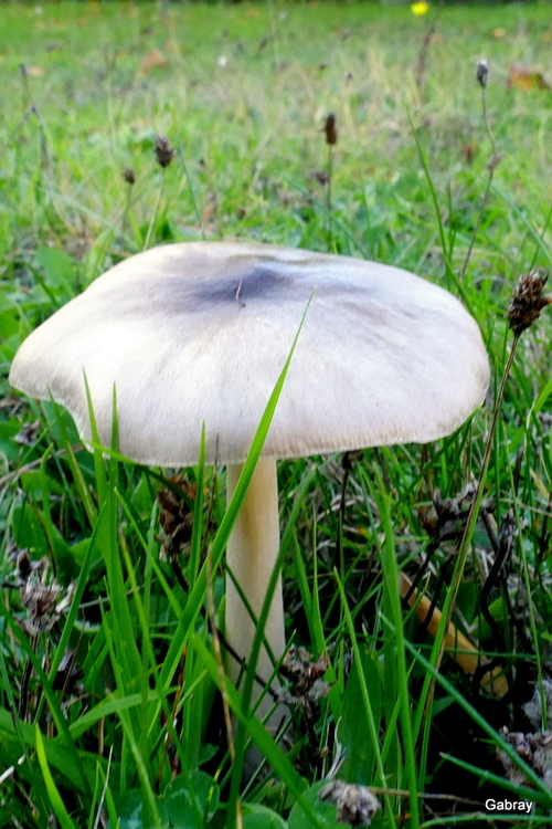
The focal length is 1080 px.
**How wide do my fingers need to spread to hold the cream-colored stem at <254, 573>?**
12 mm

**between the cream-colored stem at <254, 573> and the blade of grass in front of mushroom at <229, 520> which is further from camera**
the cream-colored stem

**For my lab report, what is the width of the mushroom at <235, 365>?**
97 mm

